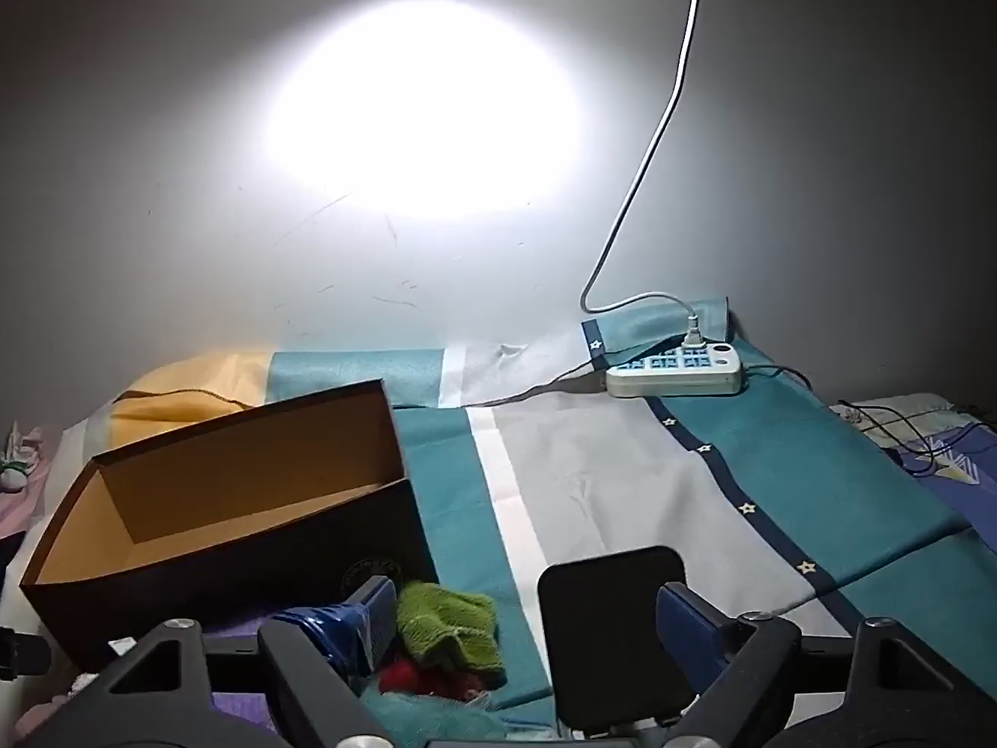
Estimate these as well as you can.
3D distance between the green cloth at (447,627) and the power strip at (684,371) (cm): 45.0
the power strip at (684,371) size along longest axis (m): 0.166
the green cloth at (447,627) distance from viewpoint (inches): 12.7
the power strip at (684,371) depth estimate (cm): 64.9
